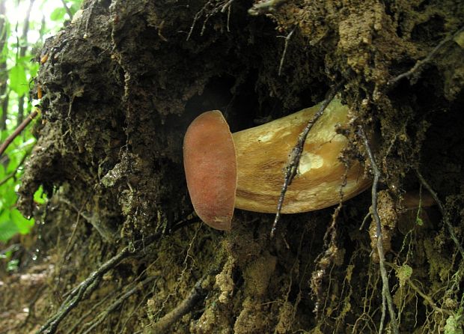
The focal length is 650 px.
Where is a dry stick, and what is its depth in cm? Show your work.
Position in the image: (299, 151)
Edges: (271, 238), (343, 79)
Apparent size = √((343 - 271)² + (238 - 79)²) = 175 px
Actual size ≈ 10.9 cm
Depth = focal length · actual size / apparent size = 650 · 10.9 / 175 = 40.5 cm
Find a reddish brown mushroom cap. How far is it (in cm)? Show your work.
Position in the image: (210, 168)
Edges: (206, 113), (216, 228)
Apparent size = √((216 - 206)² + (228 - 113)²) = 115 px
Actual size ≈ 7.9 cm
Depth = focal length · actual size / apparent size = 650 · 7.9 / 115 = 44.7 cm
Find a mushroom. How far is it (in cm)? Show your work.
Position in the image: (266, 165)
Edges: (185, 171), (357, 161)
Apparent size = √((357 - 185)² + (171 - 161)²) = 172 px
Actual size ≈ 11.8 cm
Depth = focal length · actual size / apparent size = 650 · 11.8 / 172 = 44.6 cm
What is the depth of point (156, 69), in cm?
46.0
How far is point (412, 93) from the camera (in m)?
0.406
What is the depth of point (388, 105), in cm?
39.8
